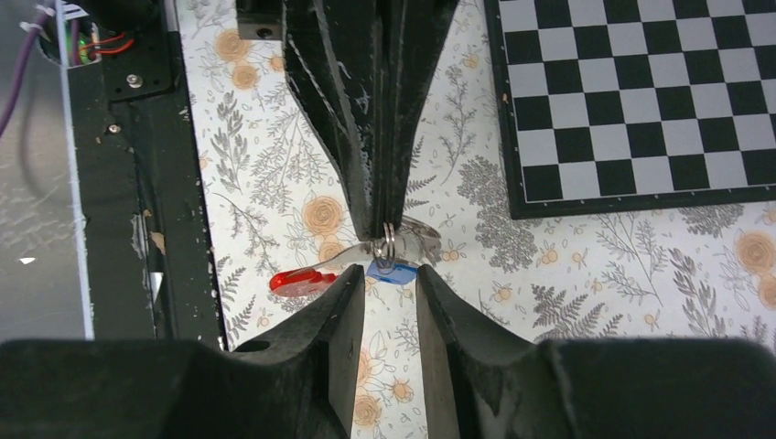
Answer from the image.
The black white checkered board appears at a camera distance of 15.3in.
